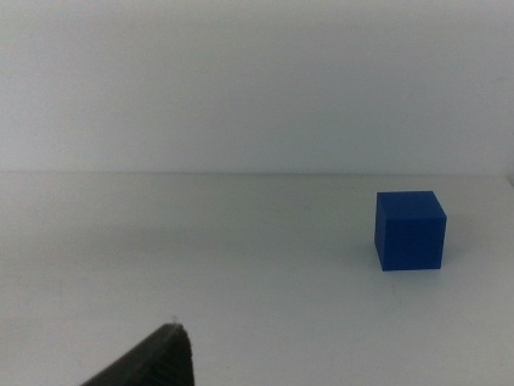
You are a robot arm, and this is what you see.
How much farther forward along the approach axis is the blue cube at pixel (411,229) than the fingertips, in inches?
12.6 inches
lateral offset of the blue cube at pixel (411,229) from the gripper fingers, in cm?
Right by 5.7 centimeters
